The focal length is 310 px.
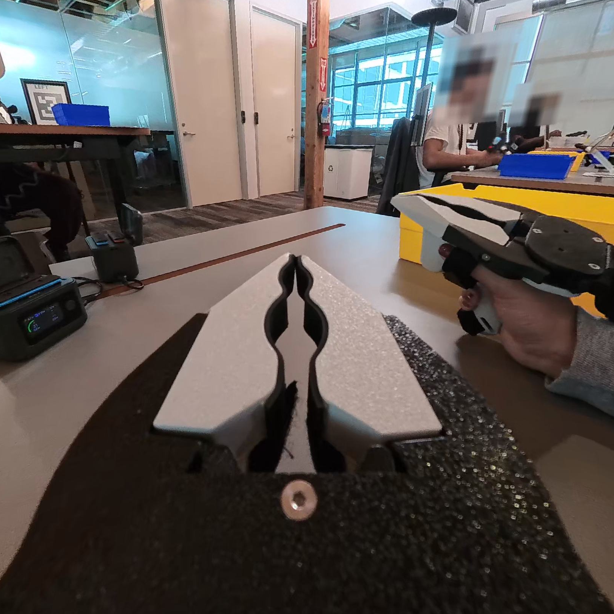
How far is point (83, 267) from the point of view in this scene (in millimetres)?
436

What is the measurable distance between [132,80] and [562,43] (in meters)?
6.431

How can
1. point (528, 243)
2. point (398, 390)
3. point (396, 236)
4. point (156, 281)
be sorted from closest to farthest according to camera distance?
1. point (398, 390)
2. point (528, 243)
3. point (156, 281)
4. point (396, 236)

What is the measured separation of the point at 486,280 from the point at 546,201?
1.241 feet

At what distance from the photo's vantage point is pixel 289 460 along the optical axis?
188 millimetres

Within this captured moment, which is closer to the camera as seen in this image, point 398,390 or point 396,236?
point 398,390

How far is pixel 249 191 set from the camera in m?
4.532

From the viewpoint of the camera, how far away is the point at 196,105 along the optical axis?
11.817ft

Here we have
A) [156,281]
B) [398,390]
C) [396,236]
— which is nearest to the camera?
[398,390]

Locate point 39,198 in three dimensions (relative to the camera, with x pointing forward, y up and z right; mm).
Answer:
(1220, 461, -1131)

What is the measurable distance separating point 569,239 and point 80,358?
401 millimetres

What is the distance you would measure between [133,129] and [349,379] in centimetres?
168.3

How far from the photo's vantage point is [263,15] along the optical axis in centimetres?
379.0

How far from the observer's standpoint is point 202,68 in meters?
3.500

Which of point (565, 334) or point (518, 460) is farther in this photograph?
point (565, 334)

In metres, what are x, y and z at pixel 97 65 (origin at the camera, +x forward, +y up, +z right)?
(2.789, 2.391, -2.070)

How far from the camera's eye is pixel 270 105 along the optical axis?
171.54 inches

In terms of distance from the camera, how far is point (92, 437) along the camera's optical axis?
6.2cm

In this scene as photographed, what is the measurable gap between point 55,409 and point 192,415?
21.7 centimetres

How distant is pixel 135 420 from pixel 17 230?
346.2 cm

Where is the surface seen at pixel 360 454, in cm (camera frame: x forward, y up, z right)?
(7.2, -3.3, 1.2)

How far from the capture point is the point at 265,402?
0.232 ft

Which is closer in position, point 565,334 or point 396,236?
point 565,334
